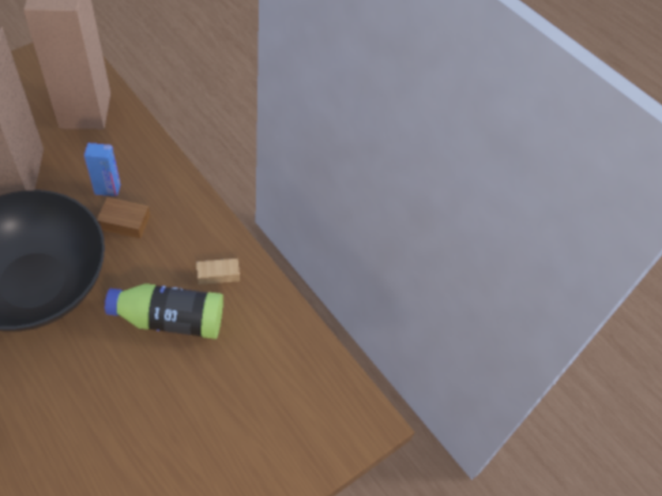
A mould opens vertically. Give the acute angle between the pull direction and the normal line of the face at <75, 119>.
90°

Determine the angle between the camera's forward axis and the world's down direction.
34°

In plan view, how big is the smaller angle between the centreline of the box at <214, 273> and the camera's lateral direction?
9°

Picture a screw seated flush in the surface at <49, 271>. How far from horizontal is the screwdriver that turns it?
90°

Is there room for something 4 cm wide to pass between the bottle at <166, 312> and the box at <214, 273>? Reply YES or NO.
NO

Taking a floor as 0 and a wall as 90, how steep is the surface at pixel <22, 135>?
90°

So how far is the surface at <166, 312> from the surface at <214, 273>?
9 cm

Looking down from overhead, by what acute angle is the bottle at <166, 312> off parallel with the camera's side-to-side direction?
5°

